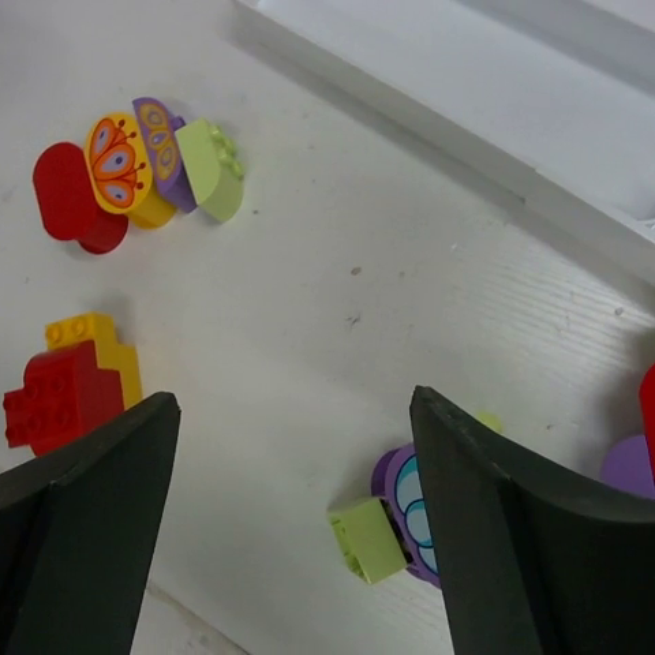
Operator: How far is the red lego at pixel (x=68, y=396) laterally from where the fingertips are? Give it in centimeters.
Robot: About 11.6 cm to the left, I think.
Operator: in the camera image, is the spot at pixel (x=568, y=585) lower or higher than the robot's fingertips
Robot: In the camera image, the spot at pixel (x=568, y=585) appears lower than the robot's fingertips.
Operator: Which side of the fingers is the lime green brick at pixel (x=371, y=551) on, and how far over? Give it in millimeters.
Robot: Estimate: 31 mm to the right.
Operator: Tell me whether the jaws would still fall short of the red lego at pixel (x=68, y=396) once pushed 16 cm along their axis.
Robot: Nope.
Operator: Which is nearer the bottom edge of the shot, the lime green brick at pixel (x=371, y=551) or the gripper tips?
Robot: The lime green brick at pixel (x=371, y=551) is nearer the bottom of the shot than the gripper tips.
